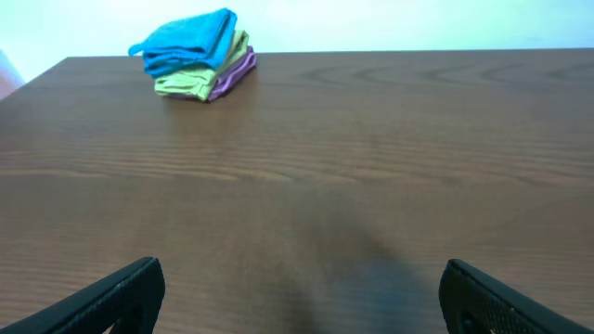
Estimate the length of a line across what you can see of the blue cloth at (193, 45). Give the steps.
Real span ≈ 13.5 cm
Edges: (143, 58), (232, 35)
Span in pixels = √((232 − 143)² + (58 − 35)²) = 92 px
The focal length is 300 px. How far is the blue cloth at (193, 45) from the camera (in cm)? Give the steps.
Depth = focal length × real span ÷ span in pixels = 300 × 13.5 ÷ 92 = 44.0 cm
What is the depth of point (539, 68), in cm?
49.9
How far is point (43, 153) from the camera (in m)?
0.395
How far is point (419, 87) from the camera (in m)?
0.470
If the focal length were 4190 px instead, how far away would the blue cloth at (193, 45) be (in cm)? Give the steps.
Depth = focal length × real span ÷ span in pixels = 4190 × 13.5 ÷ 92 = 614.8 cm
